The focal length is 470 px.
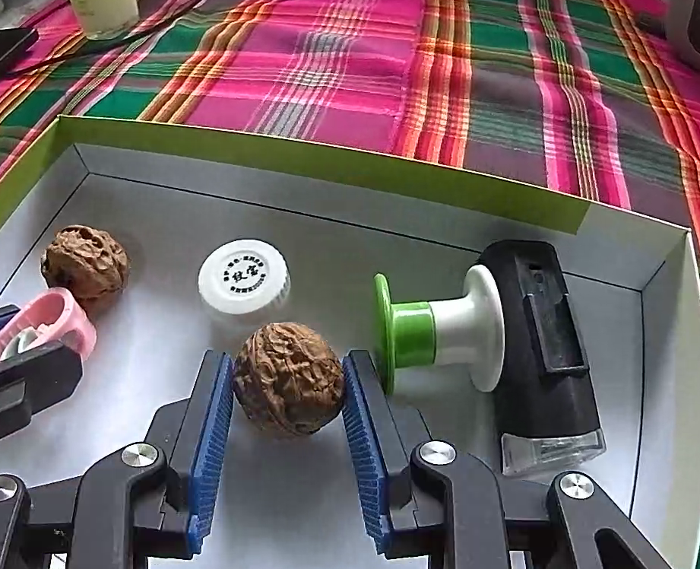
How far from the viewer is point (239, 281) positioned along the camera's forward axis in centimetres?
13.2

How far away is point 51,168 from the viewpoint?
0.162 metres

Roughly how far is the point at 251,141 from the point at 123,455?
106 mm

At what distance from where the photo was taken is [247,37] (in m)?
0.242

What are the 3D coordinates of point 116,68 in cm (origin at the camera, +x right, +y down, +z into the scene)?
(-14.1, -13.3, 24.0)

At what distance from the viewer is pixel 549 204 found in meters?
0.130

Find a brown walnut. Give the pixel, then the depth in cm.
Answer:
[289, 378], 10.8 cm

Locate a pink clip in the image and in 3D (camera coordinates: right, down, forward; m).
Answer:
[52, 319], at (-0.094, 0.013, 0.128)

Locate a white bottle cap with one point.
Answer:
(245, 279)

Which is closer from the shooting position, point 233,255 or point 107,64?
point 233,255

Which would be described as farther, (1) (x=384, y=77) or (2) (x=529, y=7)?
(2) (x=529, y=7)

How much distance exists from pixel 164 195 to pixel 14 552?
15.1 cm

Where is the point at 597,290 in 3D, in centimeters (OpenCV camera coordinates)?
(8.6, 0.3, 14.6)

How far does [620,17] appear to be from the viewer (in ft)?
0.899

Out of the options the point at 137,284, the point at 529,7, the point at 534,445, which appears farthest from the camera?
the point at 529,7

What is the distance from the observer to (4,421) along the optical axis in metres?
0.089

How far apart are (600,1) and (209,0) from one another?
1.024ft

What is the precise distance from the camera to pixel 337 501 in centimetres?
11.6

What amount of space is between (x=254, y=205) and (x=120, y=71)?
15.5 centimetres

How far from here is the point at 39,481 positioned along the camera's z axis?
0.113 meters
